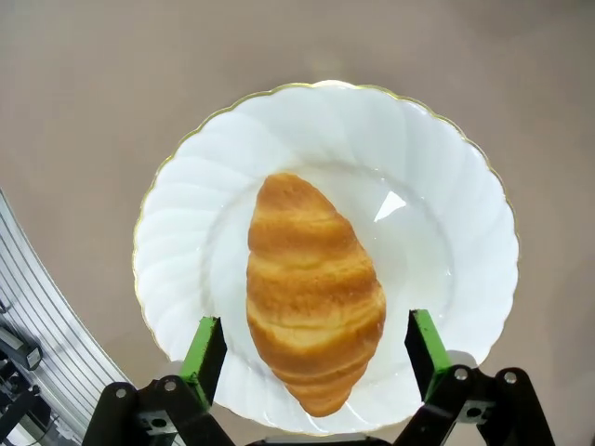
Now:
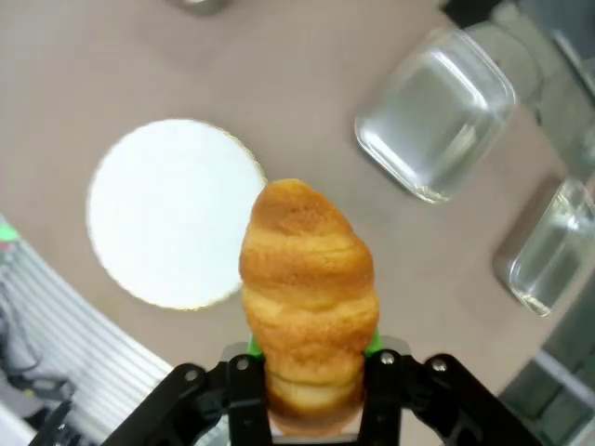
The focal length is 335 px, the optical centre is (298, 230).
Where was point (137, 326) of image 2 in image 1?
hidden
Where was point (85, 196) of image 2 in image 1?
[140, 173]
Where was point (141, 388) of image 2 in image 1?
hidden
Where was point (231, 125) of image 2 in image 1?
[513, 179]
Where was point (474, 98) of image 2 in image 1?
out of view
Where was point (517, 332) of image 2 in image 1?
out of view
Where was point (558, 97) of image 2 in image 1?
out of view
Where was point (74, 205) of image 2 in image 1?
[110, 180]
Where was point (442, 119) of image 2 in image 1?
out of view
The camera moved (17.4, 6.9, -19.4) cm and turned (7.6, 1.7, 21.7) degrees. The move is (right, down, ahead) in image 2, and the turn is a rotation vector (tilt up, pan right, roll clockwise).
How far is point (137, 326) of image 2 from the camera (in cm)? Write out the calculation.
Same point in image 1: hidden, so can't triangulate
Depth ≈ 40.6 cm
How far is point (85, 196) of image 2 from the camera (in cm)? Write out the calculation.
Same point in image 1: (140, 173)
Lens distortion: too large to triangulate
Depth ≈ 36.7 cm
